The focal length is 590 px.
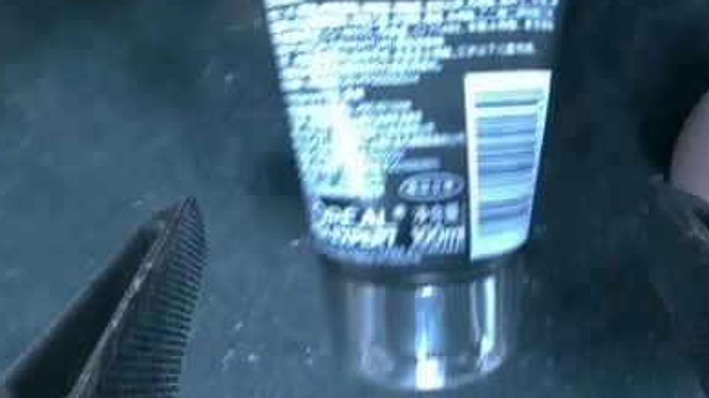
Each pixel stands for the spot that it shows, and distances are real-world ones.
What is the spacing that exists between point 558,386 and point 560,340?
0.021m

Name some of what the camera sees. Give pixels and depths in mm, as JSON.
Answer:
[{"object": "black tube", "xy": [413, 104], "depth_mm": 114}]

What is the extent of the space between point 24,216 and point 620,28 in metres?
0.158

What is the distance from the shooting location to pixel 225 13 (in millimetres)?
135

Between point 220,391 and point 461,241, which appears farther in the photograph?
point 220,391

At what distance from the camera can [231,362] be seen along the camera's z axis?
0.185 metres

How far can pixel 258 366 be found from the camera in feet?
0.610

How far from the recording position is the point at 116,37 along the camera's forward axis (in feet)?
0.448

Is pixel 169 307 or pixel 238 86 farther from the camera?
pixel 238 86

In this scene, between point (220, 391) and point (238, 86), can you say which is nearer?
point (238, 86)

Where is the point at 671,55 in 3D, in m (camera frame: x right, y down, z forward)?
(0.078, -0.035, 0.143)

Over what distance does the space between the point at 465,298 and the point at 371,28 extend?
0.057 metres

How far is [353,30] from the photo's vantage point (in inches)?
4.44

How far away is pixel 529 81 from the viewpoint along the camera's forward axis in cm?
11.5

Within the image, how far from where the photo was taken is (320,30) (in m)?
0.114

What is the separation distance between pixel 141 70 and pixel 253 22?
0.095ft

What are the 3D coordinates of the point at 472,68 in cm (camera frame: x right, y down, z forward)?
(2.2, -2.5, 11.2)

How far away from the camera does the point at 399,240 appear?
119mm
